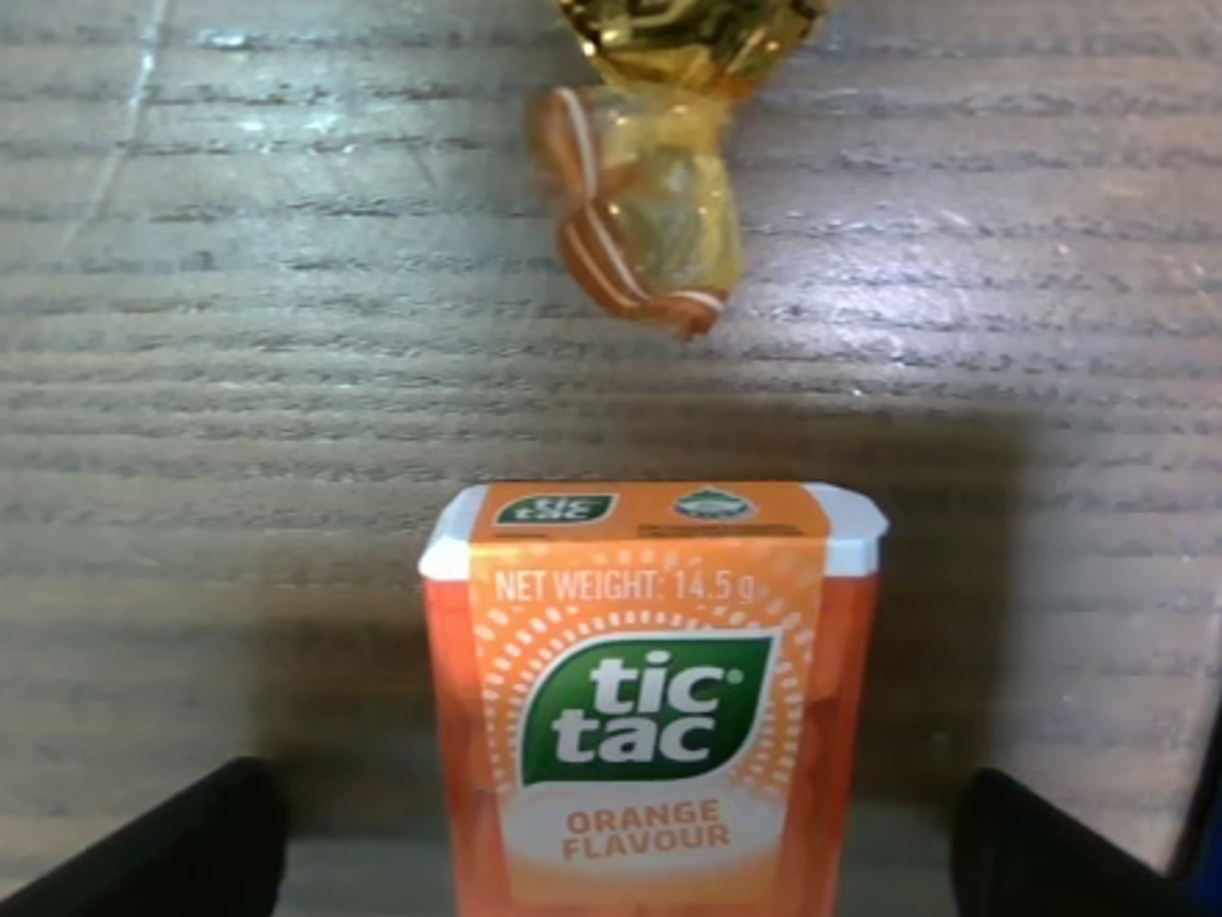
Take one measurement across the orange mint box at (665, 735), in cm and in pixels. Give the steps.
Physical span ≈ 3.6 cm
Edges: (441, 735), (852, 735)
Span in the image = 852 − 441 = 411 px
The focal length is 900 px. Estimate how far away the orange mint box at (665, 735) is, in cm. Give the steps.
Depth = focal length × physical span / span in the image = 900 × 3.6 / 411 = 7.9 cm
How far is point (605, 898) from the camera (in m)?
0.084
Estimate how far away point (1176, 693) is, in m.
0.093
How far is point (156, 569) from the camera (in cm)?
8.7
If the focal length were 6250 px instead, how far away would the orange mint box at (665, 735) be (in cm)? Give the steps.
Depth = focal length × physical span / span in the image = 6250 × 3.6 / 411 = 54.7 cm
